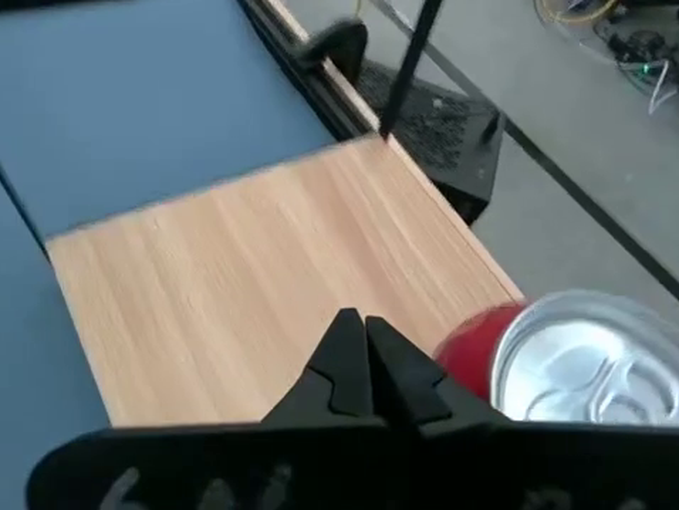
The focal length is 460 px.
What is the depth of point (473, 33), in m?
2.02
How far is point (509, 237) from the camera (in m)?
1.41
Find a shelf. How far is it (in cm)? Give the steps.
Pixel: (247, 284)
Endpoints: (86, 352), (461, 220)
Size in the image = sqrt((461 - 86)**2 + (352 - 220)**2) = 398 px
Actual size ~ 19.8 cm
Distance = focal length * actual size / size in the image = 460 * 19.8 / 398 = 22.9 cm
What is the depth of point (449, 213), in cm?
26.2
